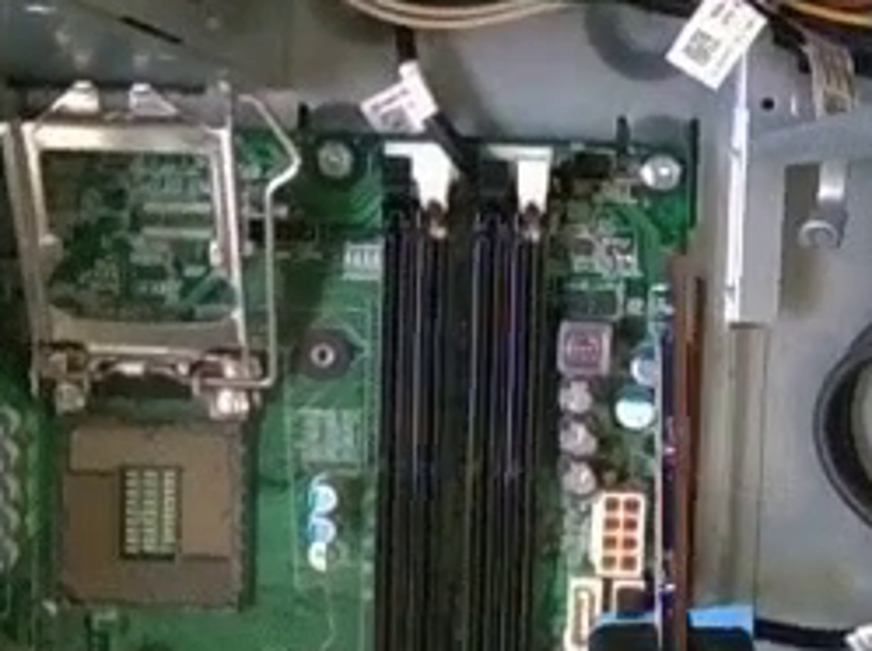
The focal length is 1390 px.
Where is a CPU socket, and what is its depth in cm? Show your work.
Pixel: (155, 484)
Endpoints: (61, 512), (246, 512)
Size in the image = 246 - 61 = 185 px
Real size ~ 4.1 cm
Distance = focal length * real size / size in the image = 1390 * 4.1 / 185 = 30.8 cm
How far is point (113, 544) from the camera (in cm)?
30.8
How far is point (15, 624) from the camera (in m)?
0.311
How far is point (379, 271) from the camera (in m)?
0.308
